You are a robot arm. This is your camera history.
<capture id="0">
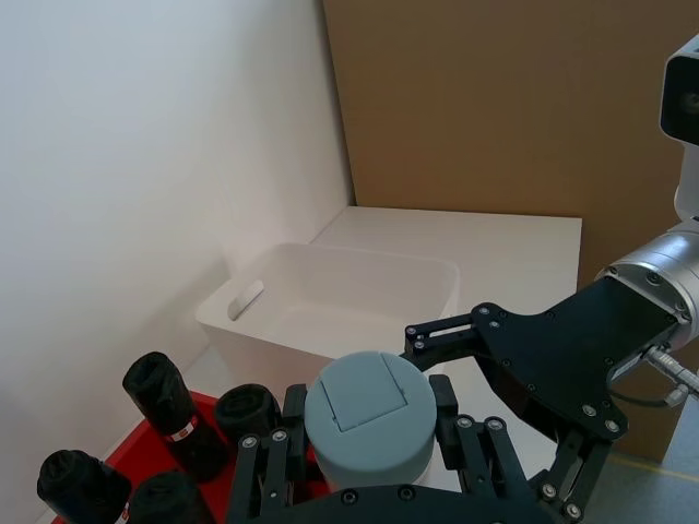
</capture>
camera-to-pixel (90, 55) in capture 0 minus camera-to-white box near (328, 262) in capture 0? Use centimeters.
-17.2 cm.
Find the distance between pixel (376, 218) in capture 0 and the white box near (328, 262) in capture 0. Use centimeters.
32.0 cm.
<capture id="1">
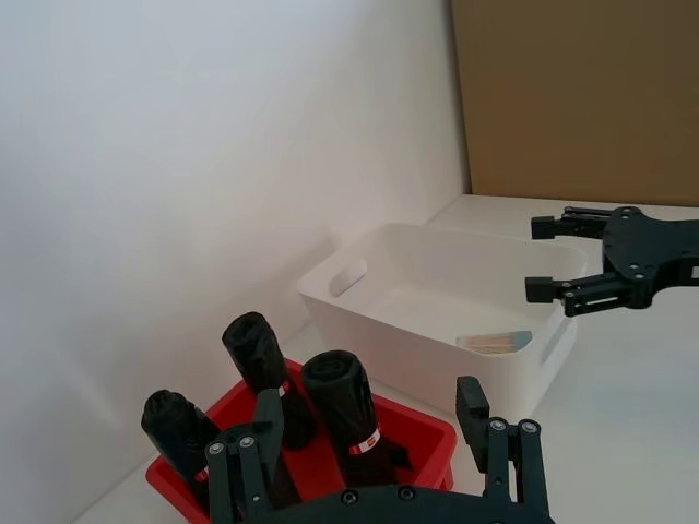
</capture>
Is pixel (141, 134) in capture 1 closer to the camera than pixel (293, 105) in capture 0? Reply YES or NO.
YES.
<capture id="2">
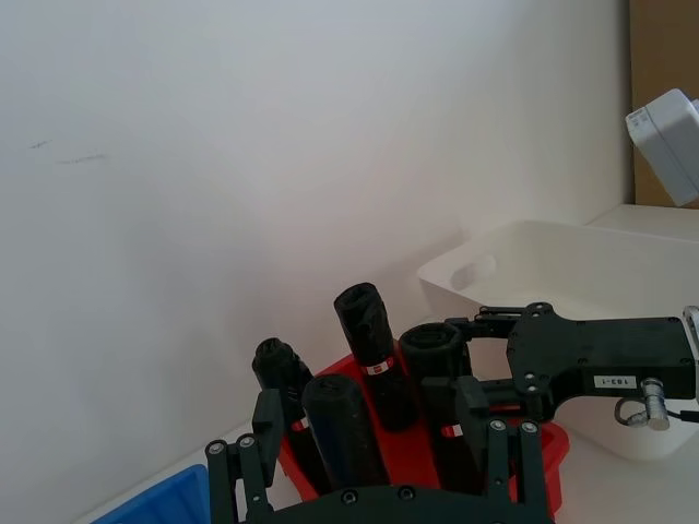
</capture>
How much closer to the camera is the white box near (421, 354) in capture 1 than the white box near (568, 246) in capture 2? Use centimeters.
11.7 cm.
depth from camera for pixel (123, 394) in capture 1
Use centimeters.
47.2 cm.
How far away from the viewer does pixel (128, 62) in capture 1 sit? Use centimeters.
42.7 cm.
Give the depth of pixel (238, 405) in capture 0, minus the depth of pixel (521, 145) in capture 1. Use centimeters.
-47.0 cm.
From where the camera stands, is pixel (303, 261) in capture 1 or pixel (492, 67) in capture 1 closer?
Pixel (303, 261) in capture 1.
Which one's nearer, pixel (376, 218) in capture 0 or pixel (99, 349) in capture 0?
Pixel (99, 349) in capture 0.
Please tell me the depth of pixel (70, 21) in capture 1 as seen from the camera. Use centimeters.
38.8 cm.
